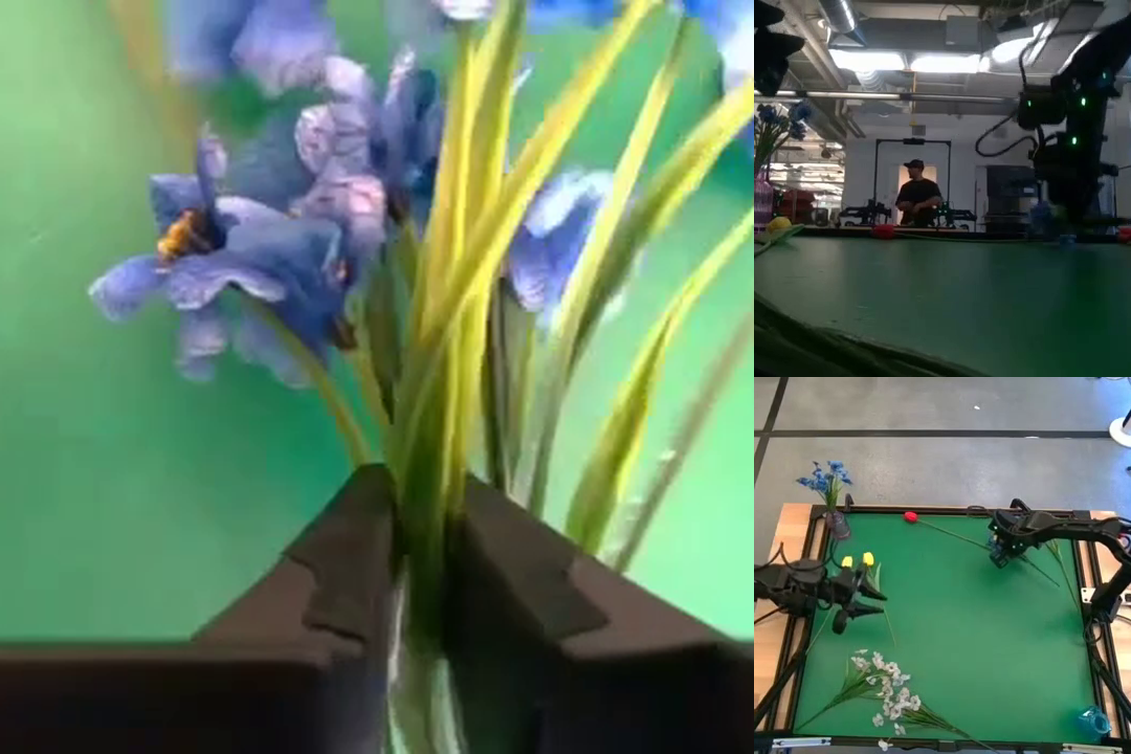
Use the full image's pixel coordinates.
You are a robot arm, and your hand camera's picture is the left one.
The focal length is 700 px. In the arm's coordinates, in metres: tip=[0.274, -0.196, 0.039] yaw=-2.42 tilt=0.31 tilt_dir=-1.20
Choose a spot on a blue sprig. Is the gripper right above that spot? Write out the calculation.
Blue sprig: pixel (287, 226)
Where the gripper would land: (356, 452)
Offset right in the image ≈ -0.017 m
Offset up in the image ≈ 0.044 m
Image right, in the arm's axes = (cos(yaw), sin(yaw)) = (cos(-2.42), sin(-2.42)) = (-0.751, -0.661)
Image up, in the arm's axes = (-sin(yaw), cos(yaw)) = (0.661, -0.751)
Move = offset right × image right + offset up × image up = -0.017 × (-0.751, -0.661) + 0.044 × (0.661, -0.751) = (0.042, -0.022) m
Goal = tip + move = (0.274, -0.196) + (0.042, -0.022) = (0.316, -0.218) m
Length of the move = √(0.042² + (-0.022)²) = 0.047 m
Lined up (within 0.02 m)? 0.047 ≥ 0.02, so no
